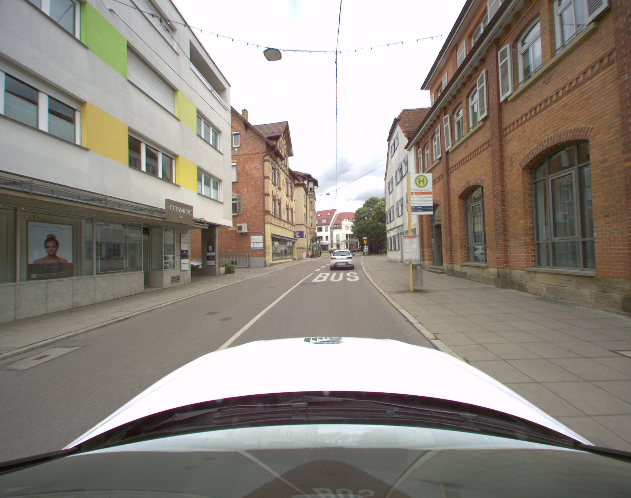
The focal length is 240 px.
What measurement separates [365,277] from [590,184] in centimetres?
832

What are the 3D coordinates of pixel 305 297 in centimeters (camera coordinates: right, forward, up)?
(-47, 761, -159)

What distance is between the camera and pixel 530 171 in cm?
679

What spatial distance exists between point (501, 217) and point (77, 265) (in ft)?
43.3

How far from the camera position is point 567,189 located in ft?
19.6

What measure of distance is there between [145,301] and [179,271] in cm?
348

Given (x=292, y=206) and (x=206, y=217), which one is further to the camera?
(x=292, y=206)

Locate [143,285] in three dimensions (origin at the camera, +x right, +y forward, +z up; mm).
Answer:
(-6554, 8748, -1370)

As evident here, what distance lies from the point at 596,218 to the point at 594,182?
75cm

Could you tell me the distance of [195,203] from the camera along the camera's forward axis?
1178cm

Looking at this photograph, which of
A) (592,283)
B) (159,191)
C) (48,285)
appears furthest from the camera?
(159,191)

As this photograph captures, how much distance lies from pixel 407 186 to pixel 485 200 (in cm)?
312

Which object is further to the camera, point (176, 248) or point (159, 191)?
point (176, 248)

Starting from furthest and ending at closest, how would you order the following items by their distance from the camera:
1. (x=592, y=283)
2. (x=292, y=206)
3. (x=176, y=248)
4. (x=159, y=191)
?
(x=292, y=206), (x=176, y=248), (x=159, y=191), (x=592, y=283)

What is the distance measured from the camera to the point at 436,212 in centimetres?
1465

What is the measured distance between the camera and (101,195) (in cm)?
738

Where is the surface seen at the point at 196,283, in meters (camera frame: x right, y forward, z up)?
(-5.86, 11.20, -1.70)

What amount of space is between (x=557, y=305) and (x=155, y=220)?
38.9 feet

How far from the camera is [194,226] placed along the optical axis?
33.7 ft

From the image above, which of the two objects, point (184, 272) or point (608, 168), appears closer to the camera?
point (608, 168)

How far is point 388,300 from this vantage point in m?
6.86

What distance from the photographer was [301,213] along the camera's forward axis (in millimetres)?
38311

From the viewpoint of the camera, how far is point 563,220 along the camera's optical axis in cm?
625
